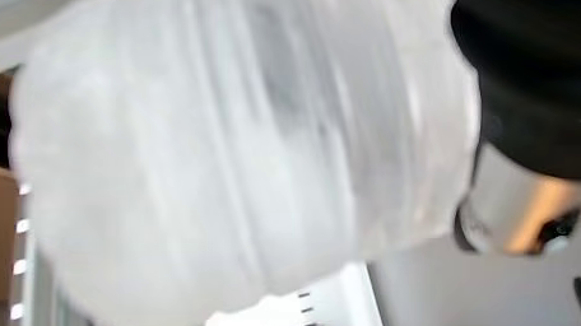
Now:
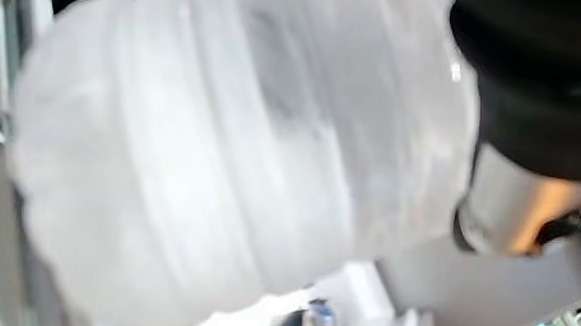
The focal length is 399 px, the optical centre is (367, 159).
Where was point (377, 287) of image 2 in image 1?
[375, 320]
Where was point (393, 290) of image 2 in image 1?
out of view
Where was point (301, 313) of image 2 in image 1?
out of view
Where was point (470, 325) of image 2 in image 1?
out of view
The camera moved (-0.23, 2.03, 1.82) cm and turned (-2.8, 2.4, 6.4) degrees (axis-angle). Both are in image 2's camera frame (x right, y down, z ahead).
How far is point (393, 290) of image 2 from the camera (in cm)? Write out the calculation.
Match in image 1: out of view, so can't triangulate
Estimated depth ≈ 58.3 cm
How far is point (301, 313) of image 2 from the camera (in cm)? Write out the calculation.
Match in image 1: out of view, so can't triangulate
Estimated depth ≈ 50.0 cm
